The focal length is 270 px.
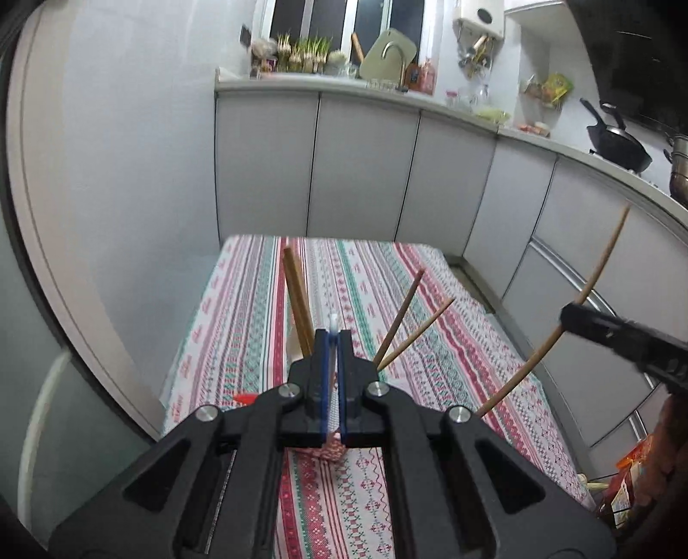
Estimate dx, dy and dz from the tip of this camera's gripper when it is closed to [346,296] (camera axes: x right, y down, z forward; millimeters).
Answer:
(25, 8, 417)

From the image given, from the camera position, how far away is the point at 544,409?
13.36 inches

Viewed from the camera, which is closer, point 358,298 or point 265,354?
point 265,354

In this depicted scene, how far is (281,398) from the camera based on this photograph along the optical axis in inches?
2.94

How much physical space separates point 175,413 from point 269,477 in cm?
33.6

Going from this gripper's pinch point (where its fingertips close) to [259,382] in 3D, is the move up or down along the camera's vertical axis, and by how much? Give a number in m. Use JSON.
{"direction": "down", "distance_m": 0.119}

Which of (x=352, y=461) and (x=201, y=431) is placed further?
(x=352, y=461)

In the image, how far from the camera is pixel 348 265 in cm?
65.1

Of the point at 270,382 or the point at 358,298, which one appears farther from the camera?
the point at 358,298

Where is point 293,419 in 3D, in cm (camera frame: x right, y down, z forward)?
(-1.2, 4.3, 7.1)

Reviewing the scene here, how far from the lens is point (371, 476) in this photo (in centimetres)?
25.8

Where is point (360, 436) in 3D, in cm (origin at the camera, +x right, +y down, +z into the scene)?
(0.8, 4.8, 6.8)

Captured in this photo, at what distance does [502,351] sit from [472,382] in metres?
0.130

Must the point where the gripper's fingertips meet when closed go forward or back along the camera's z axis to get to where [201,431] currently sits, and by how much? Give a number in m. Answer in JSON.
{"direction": "back", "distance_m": 0.073}

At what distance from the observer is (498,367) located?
0.425m

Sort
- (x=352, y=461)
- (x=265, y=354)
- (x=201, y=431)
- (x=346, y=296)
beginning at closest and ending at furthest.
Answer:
(x=201, y=431), (x=352, y=461), (x=265, y=354), (x=346, y=296)

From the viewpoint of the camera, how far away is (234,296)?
0.498 meters

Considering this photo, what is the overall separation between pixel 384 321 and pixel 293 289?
1.197ft

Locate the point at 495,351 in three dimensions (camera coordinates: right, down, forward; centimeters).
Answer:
(33.3, 15.7, 45.9)

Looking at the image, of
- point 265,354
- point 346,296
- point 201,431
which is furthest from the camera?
point 346,296

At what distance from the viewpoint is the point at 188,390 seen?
31.3 centimetres

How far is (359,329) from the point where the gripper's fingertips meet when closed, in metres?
0.355

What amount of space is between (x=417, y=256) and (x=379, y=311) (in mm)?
302

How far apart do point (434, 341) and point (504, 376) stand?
164 millimetres

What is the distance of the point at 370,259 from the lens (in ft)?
2.267

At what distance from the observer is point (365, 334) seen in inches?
18.45

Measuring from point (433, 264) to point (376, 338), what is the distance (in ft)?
1.199
